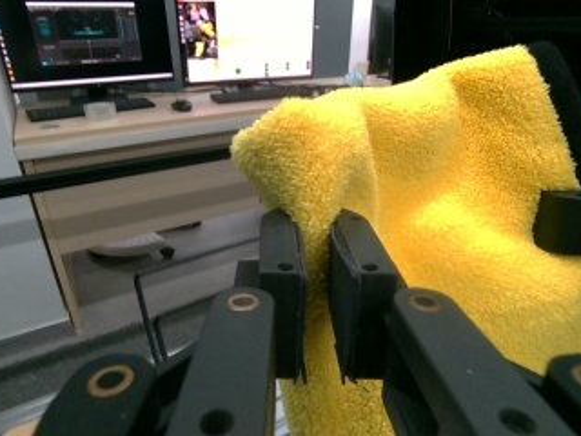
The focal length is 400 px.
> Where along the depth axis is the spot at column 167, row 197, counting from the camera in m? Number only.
1.47
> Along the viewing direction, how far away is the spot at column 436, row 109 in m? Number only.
0.14
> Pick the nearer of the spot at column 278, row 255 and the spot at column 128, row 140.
spot at column 278, row 255
